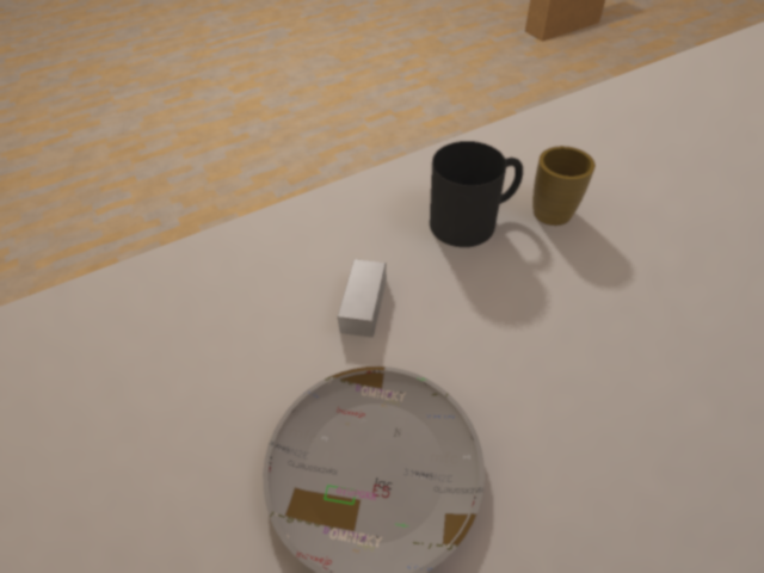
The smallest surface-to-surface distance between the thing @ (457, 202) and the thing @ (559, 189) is 1.3 centimeters.
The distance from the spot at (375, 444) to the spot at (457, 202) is 25.9 centimeters.
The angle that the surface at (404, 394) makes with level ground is 23 deg.
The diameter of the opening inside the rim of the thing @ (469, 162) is 7.7 centimeters.
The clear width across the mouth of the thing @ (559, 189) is 5.1 centimeters.
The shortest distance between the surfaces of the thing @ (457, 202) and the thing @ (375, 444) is 18.2 centimeters.
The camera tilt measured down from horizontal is 50 deg.
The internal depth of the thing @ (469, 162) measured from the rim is 8.7 centimeters.
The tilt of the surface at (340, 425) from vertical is 90 deg.
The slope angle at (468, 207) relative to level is 90 deg.
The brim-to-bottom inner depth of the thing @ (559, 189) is 7.0 centimeters.
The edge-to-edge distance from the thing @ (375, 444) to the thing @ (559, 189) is 25.8 centimeters.
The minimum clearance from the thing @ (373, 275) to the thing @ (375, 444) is 4.3 centimeters.
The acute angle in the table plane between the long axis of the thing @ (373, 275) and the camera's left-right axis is 80 deg.
